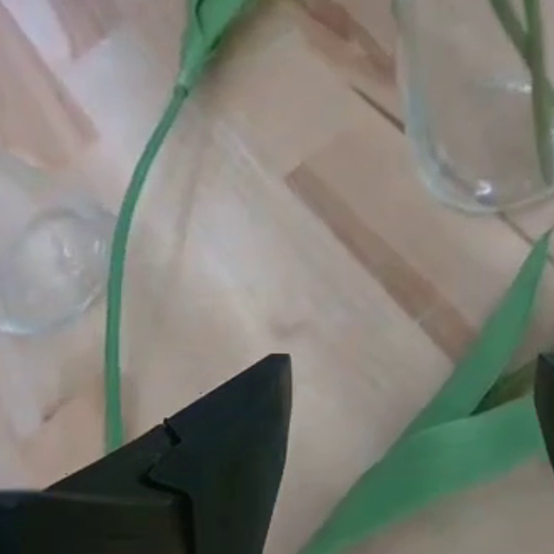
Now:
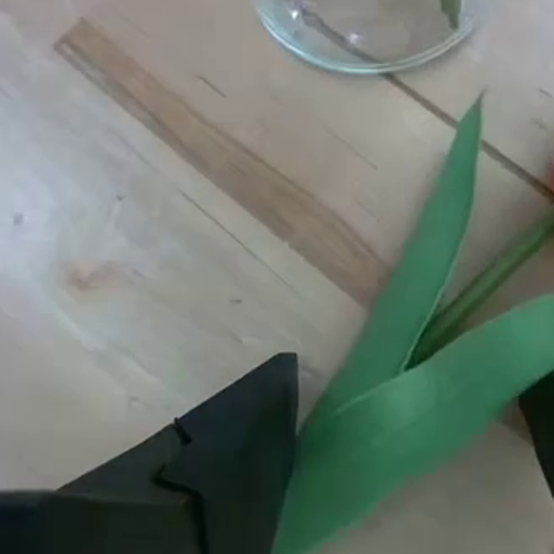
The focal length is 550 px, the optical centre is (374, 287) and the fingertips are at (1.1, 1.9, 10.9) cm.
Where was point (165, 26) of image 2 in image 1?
[354, 171]
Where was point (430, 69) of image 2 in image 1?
[530, 212]
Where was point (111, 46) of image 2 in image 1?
[320, 182]
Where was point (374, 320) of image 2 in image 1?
[454, 379]
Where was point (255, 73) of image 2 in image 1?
[407, 205]
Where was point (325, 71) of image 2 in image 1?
[454, 208]
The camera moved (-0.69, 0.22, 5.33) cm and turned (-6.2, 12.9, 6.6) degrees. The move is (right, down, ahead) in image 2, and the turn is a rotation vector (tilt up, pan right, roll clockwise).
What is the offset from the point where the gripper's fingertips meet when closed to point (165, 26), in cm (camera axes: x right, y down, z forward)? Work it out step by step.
Match in image 1: (354, 171)
Lens distortion: small
Corrected for the turn = (354, 171) rotated by (6.2, -12.9, -6.6) degrees = (206, 112)
Parallax in y = 112 - 26 = 86 px
Pixels from centre = 112 - 287 = -175 px
Depth = (focal length * move down - pixels from centre * move ahead) / parallax = (550 * 0.22 - (-175) * 5.33) / 86 = (121 - (-932.75)) / 86 = 1053.75 / 86 = 12.3 cm
Right of the camera = (x - centre x) * depth / focal length = (165 - 374) * 12.3 / 550 = -4.7 cm
Down from the camera = (y - centre y) * depth / focal length = (26 - 287) * 12.3 / 550 = -5.8 cm
Offset = (right, down, depth) - fingertips = (-4.7, -5.8, 12.3) - (1.1, 1.9, 10.9) = (-5.8, -7.7, 1.4) cm
Between the fingers? no
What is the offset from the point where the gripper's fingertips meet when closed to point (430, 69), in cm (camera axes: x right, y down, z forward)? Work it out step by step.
Match in image 1: (530, 212)
Lens distortion: small
Corrected for the turn = (530, 212) rotated by (6.2, -12.9, -6.6) degrees = (391, 144)
Parallax in y = 144 - 69 = 75 px
Pixels from centre = 144 - 287 = -143 px
Depth = (focal length * move down - pixels from centre * move ahead) / parallax = (550 * 0.22 - (-143) * 5.33) / 75 = (121 - (-762.19)) / 75 = 883.19 / 75 = 11.8 cm
Right of the camera = (x - centre x) * depth / focal length = (430 - 374) * 11.8 / 550 = 1.2 cm
Down from the camera = (y - centre y) * depth / focal length = (69 - 287) * 11.8 / 550 = -4.7 cm
Offset = (right, down, depth) - fingertips = (1.2, -4.7, 11.8) - (1.1, 1.9, 10.9) = (0.1, -6.6, 0.9) cm
Between the fingers? no
